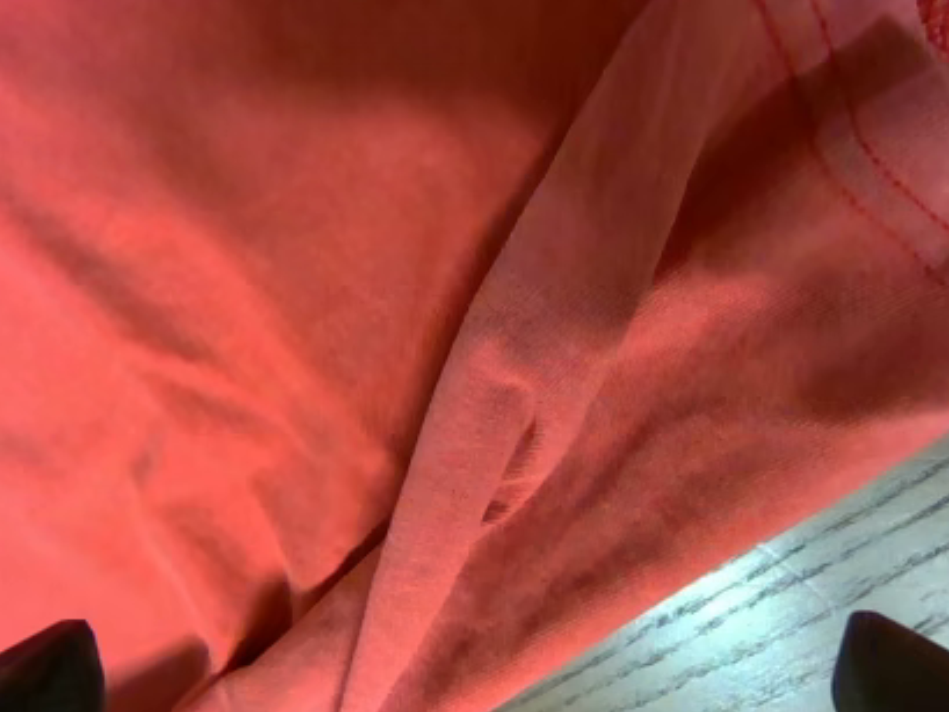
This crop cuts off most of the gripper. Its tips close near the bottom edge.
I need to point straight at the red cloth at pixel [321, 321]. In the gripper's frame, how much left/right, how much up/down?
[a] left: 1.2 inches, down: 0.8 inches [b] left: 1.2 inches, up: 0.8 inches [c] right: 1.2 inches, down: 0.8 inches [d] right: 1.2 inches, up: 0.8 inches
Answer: b
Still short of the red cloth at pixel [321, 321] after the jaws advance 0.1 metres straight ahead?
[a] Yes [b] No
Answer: b
